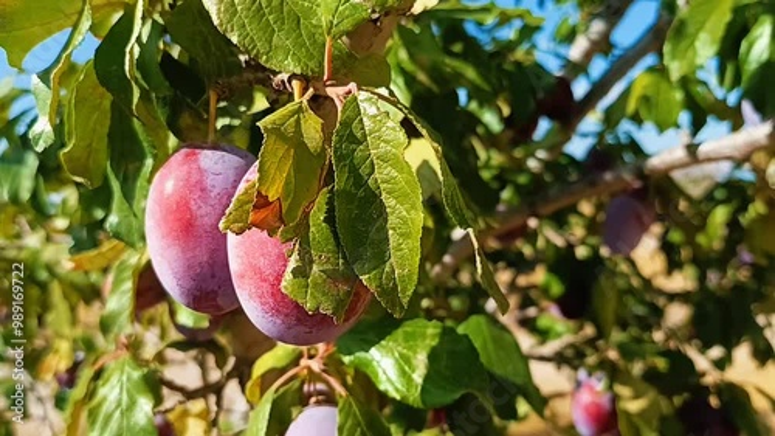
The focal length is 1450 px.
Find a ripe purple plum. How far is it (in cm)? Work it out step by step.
Pixel: (270, 297)
Edges: (228, 235), (330, 340)
Span in pixels = sqrt((330 - 228)**2 + (340 - 235)**2) = 146 px
Real span ~ 4.3 cm
Distance from the camera = focal length * real span / span in pixels = 1450 * 4.3 / 146 = 42.7 cm
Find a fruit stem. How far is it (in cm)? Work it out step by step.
Pixel: (213, 115)
Edges: (211, 145), (213, 89)
Span in pixels = sqrt((213 - 211)**2 + (145 - 89)**2) = 56 px
Real span ~ 1.8 cm
Distance from the camera = focal length * real span / span in pixels = 1450 * 1.8 / 56 = 46.6 cm
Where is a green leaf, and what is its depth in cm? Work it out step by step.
Pixel: (377, 202)
Edges: (358, 93), (396, 315)
Span in pixels = sqrt((396 - 358)**2 + (315 - 93)**2) = 225 px
Real span ~ 5.9 cm
Distance from the camera = focal length * real span / span in pixels = 1450 * 5.9 / 225 = 38.0 cm
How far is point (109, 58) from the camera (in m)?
0.44
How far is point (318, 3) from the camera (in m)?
0.39
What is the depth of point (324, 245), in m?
0.39
